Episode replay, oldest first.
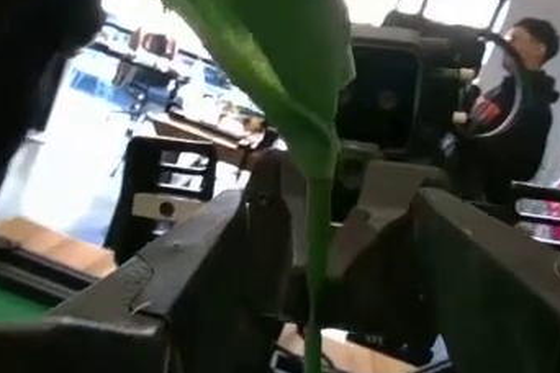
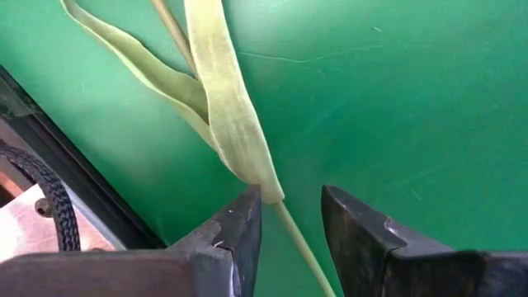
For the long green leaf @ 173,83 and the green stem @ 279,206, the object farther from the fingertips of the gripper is the long green leaf.
